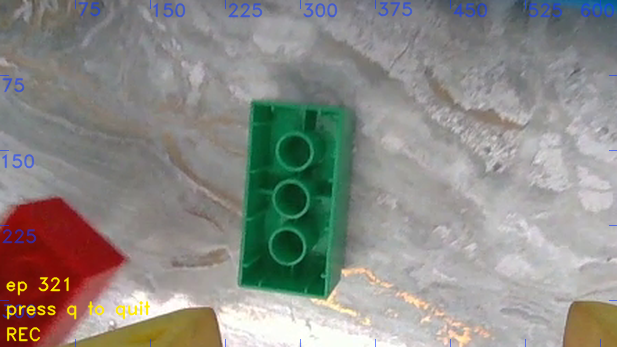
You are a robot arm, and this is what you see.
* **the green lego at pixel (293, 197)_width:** 3.5 cm
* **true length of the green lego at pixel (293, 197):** 6.3 cm
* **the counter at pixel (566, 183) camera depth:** 18.8 cm
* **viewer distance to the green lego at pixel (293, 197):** 18.8 cm
